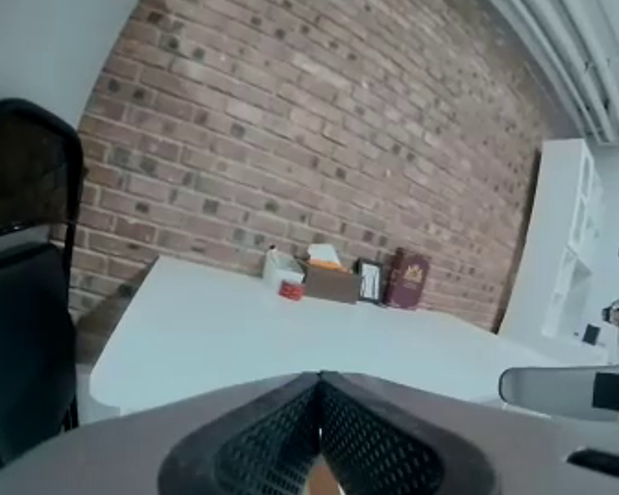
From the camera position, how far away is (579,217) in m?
1.246

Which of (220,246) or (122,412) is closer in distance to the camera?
(122,412)

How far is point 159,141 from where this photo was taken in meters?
0.686

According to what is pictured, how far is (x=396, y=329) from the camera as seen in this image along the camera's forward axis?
0.734 meters

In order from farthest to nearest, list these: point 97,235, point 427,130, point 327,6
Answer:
point 427,130 > point 327,6 > point 97,235

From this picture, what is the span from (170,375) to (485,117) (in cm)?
160.8

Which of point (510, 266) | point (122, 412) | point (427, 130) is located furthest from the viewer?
point (510, 266)

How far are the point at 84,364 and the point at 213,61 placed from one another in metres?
0.985

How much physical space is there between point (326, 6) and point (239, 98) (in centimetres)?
49.0

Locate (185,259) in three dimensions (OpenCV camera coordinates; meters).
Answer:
(-0.357, 0.038, 0.773)

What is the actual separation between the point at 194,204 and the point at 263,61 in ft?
1.590

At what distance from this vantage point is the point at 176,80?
0.667 meters

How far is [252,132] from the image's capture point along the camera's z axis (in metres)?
0.782

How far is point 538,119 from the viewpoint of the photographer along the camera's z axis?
1.429 metres

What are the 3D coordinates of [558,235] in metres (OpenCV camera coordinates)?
(1.380, -0.044, 1.225)

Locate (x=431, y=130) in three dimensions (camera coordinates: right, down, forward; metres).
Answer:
(0.515, -0.493, 1.053)

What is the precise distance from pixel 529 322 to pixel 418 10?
1.683 meters

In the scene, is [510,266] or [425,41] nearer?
[425,41]

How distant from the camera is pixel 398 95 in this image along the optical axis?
0.958m

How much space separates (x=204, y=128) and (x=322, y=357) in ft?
2.203

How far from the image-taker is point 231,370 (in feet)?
1.069

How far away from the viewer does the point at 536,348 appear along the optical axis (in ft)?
3.939

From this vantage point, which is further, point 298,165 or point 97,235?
point 298,165
